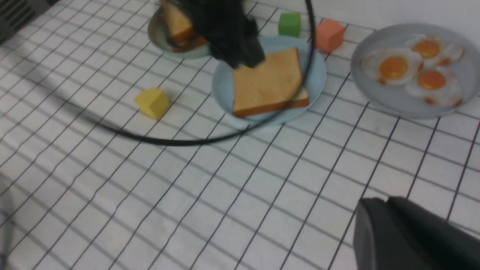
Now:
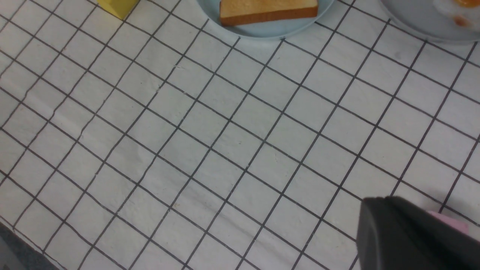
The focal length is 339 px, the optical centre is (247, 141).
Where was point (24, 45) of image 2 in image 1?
[77, 143]
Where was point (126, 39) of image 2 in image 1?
[159, 133]
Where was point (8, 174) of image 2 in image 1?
[49, 250]
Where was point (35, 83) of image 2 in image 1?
[82, 172]
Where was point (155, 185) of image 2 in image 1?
[176, 250]
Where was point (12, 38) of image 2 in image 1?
[69, 138]
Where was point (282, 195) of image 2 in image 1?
[290, 253]
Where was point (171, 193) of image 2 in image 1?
[190, 257]
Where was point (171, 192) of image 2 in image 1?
[190, 256]
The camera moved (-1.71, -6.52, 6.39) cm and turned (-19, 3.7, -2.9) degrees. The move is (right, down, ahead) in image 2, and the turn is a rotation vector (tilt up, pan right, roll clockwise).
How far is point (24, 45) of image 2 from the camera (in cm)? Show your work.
Match in image 1: (77, 143)
Lens distortion: small
Without the rotation = (77, 143) rotated by (19, -3.7, 2.9) degrees = (40, 14)
Parallax in y = 14 - 45 = -31 px
Pixels from centre = 14 - 141 = -127 px
Depth = (focal length × move down - pixels from centre × move ahead) / parallax = (339 × (-6.52) - (-127) × 6.39) / (-31) = (-2210.28 - (-811.53)) / (-31) = -1398.75 / (-31) = 45.1 cm
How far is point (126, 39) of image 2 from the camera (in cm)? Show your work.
Match in image 1: (159, 133)
Lens distortion: small
Without the rotation = (159, 133) rotated by (19, -3.7, 2.9) degrees = (132, 8)
Parallax in y = 8 - 39 = -31 px
Pixels from centre = 8 - 141 = -133 px
Depth = (focal length × move down - pixels from centre × move ahead) / parallax = (339 × (-6.52) - (-133) × 6.39) / (-31) = (-2210.28 - (-849.87)) / (-31) = -1360.41 / (-31) = 43.9 cm
